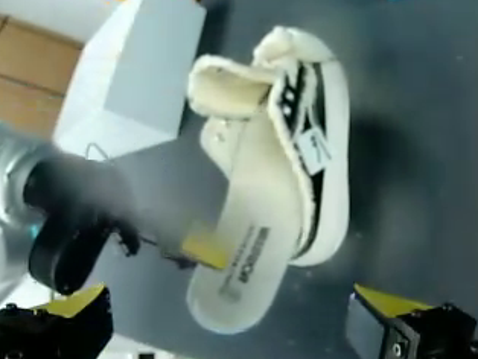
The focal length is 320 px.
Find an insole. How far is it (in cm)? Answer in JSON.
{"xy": [229, 298], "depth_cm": 23.2}
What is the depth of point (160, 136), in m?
0.542
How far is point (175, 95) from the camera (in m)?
0.545
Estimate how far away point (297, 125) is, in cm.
26.2
